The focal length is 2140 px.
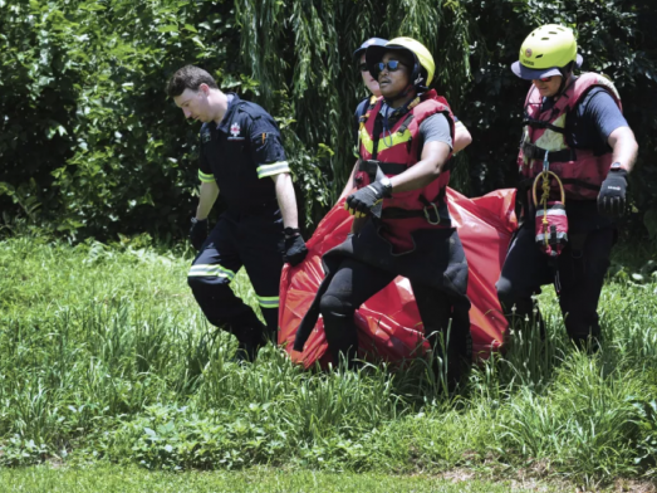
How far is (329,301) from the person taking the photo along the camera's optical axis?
11.0 m

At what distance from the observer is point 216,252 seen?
12909mm

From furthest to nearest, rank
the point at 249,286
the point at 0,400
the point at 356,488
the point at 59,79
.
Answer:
the point at 59,79 → the point at 249,286 → the point at 0,400 → the point at 356,488

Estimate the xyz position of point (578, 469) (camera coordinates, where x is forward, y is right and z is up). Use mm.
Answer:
(9677, 1128, -1006)

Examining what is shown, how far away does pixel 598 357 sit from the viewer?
1121 centimetres

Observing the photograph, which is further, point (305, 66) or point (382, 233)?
point (305, 66)

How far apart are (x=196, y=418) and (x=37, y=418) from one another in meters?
0.80

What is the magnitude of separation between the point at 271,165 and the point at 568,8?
28.8 ft

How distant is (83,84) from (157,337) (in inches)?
421

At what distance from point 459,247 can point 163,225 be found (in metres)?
10.8

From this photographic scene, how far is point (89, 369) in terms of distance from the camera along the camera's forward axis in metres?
11.6

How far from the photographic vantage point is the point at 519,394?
11005mm

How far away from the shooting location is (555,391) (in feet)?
36.6

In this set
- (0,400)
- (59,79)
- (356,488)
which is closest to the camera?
(356,488)

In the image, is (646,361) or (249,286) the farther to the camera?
(249,286)

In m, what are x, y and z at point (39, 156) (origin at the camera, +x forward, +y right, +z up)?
(22.64, -3.05, 0.95)

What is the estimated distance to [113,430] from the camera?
10733 mm

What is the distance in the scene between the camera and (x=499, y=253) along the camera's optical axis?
12.3 metres

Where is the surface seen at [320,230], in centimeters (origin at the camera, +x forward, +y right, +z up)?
(1271, -4, 9)

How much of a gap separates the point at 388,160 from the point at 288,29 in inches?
392

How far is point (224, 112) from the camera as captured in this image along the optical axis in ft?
41.6

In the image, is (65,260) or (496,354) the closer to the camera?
(496,354)

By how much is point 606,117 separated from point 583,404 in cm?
147
